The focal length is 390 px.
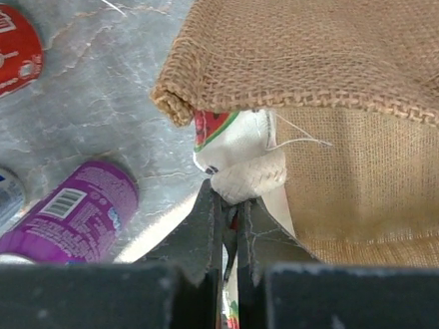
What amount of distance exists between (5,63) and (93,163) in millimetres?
103

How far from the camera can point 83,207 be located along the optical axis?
28.6 centimetres

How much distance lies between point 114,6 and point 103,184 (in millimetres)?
133

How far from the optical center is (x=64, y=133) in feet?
1.100

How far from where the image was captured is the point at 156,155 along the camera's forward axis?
1.058 feet

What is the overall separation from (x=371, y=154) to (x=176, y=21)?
0.525ft

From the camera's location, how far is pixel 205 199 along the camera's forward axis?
4.72 inches

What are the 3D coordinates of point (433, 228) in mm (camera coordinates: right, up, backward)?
(152, -45, -270)

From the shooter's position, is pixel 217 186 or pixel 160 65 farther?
pixel 160 65

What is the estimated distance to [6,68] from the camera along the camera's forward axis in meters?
0.259

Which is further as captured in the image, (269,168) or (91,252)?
(91,252)

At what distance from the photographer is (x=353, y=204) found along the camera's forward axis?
0.909 feet

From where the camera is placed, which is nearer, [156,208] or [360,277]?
[360,277]

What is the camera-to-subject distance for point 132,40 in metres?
0.278

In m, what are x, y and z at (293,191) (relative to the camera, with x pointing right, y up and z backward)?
(0.053, -0.019, -0.278)

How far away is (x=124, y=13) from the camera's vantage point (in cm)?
27.0

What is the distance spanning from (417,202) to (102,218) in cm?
22.7
